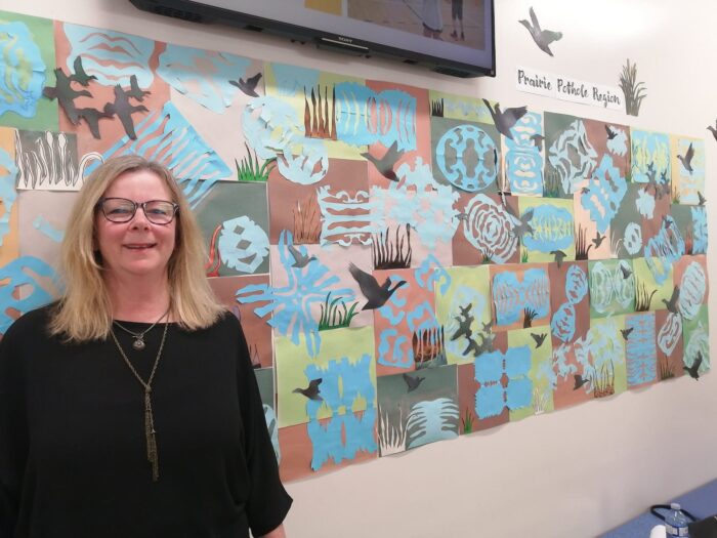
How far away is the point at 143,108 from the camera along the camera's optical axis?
1.07 meters

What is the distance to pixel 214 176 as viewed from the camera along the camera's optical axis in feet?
3.76

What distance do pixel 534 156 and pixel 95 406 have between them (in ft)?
4.63

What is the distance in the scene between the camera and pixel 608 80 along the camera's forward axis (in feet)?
6.14

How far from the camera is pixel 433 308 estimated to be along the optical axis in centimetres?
145

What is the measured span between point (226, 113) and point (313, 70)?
0.26 metres

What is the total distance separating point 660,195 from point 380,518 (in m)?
1.57

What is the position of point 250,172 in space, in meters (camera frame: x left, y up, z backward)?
(0.25, 0.22, -1.19)

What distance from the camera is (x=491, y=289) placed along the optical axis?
156 centimetres

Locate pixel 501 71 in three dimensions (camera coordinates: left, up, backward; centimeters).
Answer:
(-44, 61, -160)

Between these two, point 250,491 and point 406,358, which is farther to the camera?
point 406,358

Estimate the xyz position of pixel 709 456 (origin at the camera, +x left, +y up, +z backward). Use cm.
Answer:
(-150, -80, -221)

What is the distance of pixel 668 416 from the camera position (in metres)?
2.06

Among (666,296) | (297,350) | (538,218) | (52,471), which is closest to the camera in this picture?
(52,471)

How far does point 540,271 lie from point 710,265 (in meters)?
1.02

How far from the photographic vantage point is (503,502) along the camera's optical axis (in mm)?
1598

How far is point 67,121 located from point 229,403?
2.07ft

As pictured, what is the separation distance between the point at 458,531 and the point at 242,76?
136cm

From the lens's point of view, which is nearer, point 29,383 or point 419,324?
point 29,383

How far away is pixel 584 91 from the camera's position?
1.80 m

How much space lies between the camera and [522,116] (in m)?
1.64

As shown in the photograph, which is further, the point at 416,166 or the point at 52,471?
the point at 416,166

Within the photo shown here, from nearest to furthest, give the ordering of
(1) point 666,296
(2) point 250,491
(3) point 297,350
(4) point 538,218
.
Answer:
(2) point 250,491 < (3) point 297,350 < (4) point 538,218 < (1) point 666,296
